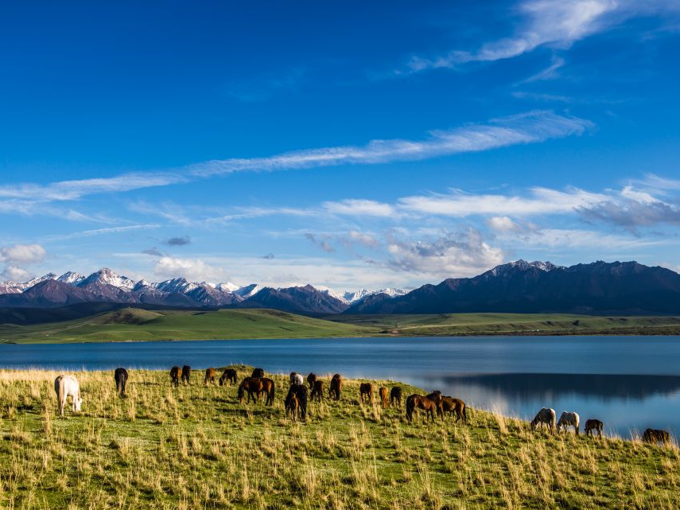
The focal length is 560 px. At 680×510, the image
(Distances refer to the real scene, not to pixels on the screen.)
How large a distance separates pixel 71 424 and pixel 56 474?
628cm

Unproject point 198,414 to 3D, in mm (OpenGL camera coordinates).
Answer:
(-6207, -7024, -24396)

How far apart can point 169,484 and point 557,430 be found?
20512 millimetres

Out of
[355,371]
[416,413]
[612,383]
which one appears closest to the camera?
[416,413]

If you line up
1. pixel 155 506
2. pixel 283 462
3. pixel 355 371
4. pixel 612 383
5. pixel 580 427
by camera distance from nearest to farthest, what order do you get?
1. pixel 155 506
2. pixel 283 462
3. pixel 580 427
4. pixel 612 383
5. pixel 355 371

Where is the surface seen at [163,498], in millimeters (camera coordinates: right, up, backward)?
(-4243, -5856, -13360)

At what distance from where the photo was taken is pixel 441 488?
15.4 meters

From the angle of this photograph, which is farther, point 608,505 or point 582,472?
point 582,472

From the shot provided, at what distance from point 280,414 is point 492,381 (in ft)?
146

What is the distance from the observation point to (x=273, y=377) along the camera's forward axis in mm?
43176

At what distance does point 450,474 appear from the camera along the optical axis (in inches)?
667

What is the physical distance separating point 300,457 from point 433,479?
14.0 feet

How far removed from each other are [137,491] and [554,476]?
471 inches

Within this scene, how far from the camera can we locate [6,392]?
25273mm

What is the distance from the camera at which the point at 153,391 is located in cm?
3118

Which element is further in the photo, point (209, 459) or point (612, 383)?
point (612, 383)

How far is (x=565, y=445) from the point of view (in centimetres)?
2306

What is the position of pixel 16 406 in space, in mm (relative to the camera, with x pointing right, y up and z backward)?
(-13200, -6178, -22597)

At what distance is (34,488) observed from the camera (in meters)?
13.1

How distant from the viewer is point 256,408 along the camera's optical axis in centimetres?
2724

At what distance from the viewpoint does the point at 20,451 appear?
15.8m

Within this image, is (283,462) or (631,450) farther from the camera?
(631,450)

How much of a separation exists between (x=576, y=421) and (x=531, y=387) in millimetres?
31280
